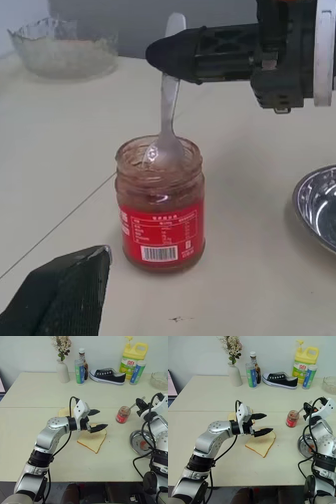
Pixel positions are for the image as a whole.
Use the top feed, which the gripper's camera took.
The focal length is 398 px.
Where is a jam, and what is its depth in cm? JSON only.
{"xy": [159, 205], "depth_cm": 24.1}
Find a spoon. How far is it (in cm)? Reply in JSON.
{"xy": [166, 99], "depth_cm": 24.2}
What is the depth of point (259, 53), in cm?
21.6
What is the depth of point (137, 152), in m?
0.24
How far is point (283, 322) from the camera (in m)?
0.24
